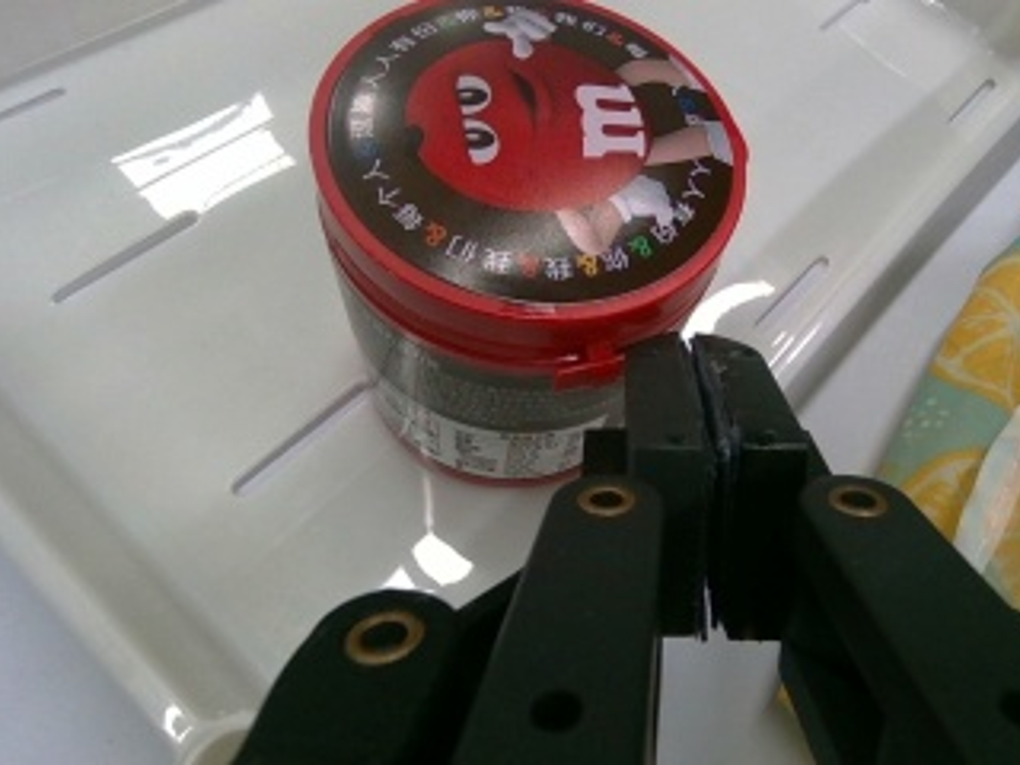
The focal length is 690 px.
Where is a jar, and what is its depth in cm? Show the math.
Location: (527, 148)
Edge pixels: (329, 240), (725, 240)
Span in the image = 725 - 329 = 396 px
Real span ≈ 6.0 cm
Distance = focal length · real span / span in the image = 690 · 6.0 / 396 = 10.5 cm
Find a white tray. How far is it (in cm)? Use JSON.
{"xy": [189, 479], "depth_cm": 14.6}
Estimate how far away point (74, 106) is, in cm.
18.2
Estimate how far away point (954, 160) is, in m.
0.23
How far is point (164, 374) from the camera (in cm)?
15.5
